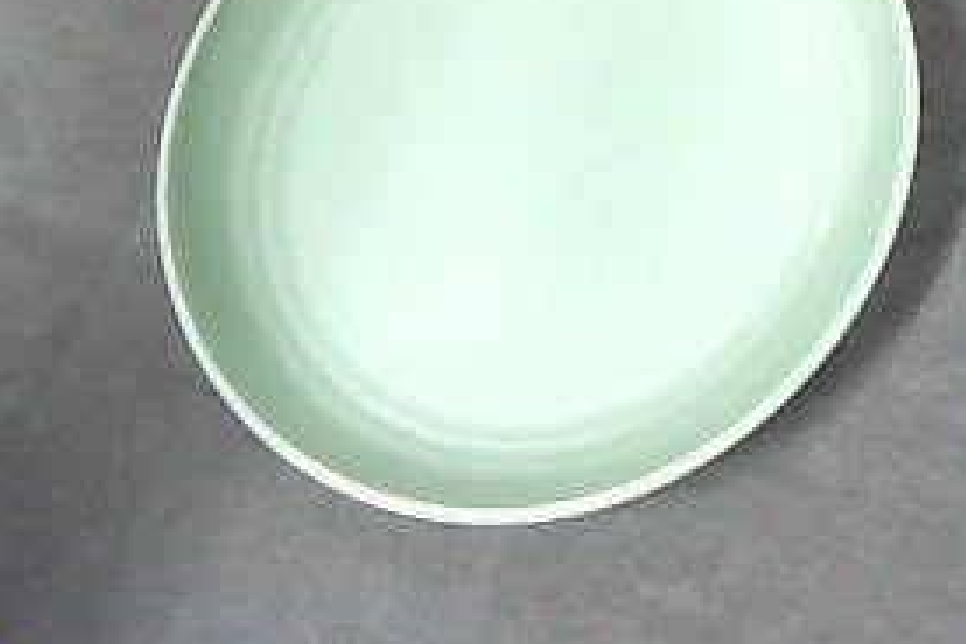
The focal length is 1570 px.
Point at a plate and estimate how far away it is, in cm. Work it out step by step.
Location: (540, 155)
Edges: (159, 150), (918, 150)
Apparent size = 918 - 159 = 759 px
Real size: about 19.4 cm
Distance = focal length * real size / apparent size = 1570 * 19.4 / 759 = 40.1 cm
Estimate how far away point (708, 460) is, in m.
0.342
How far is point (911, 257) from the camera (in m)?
0.371
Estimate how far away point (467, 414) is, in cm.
38.8
